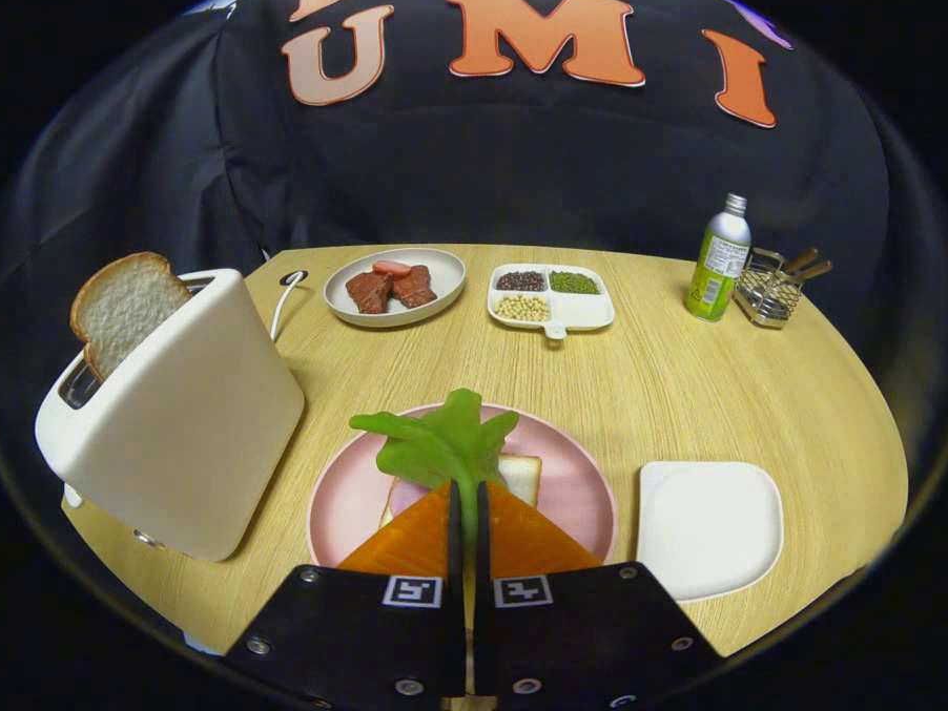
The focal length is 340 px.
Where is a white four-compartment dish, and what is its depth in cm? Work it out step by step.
Location: (580, 310)
Endpoints: (488, 298), (613, 305)
Apparent size = √((613 - 488)² + (305 - 298)²) = 125 px
Physical size ≈ 16.6 cm
Distance from the camera = focal length × physical size / apparent size = 340 × 16.6 / 125 = 45.2 cm
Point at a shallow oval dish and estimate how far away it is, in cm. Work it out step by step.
Location: (445, 266)
Endpoints: (325, 299), (465, 275)
Apparent size = √((465 - 325)² + (299 - 275)²) = 142 px
Physical size ≈ 20.7 cm
Distance from the camera = focal length × physical size / apparent size = 340 × 20.7 / 142 = 49.6 cm
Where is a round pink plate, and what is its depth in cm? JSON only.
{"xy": [575, 502], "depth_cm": 20.7}
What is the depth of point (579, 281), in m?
0.48
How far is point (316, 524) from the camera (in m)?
0.17
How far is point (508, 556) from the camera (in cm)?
8.5
